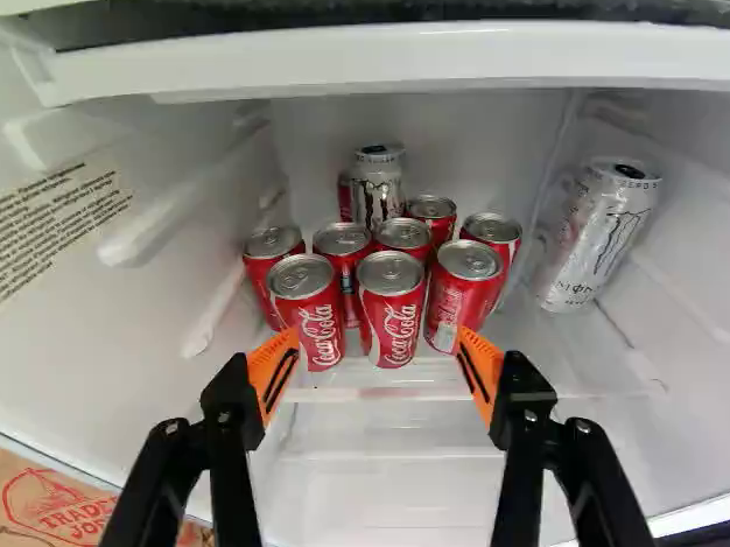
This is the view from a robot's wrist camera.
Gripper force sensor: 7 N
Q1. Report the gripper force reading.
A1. The gripper force reading is 7 N.

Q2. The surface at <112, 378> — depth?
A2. 147 millimetres

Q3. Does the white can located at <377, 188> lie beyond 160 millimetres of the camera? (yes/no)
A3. Yes

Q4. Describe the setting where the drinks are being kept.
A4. They are on a shelf inside a white refrigerator.

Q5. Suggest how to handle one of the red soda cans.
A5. Grip gently around the sides, keeping it upright.

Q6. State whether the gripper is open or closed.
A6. The gripper is open.

